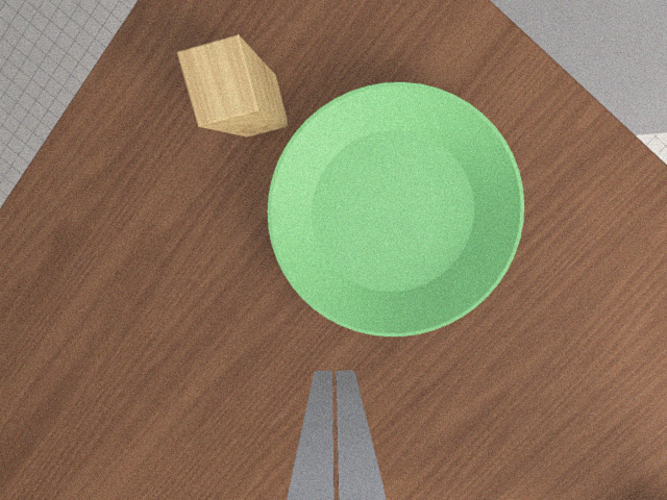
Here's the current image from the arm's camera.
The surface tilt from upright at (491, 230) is 60°.
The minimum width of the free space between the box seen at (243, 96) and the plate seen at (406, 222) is 1.1 cm.
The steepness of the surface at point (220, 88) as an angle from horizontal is 0°.
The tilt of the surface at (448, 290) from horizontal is 30°.
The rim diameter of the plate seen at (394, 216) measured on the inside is 21.0 cm.
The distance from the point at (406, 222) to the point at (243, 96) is 19.2 cm.
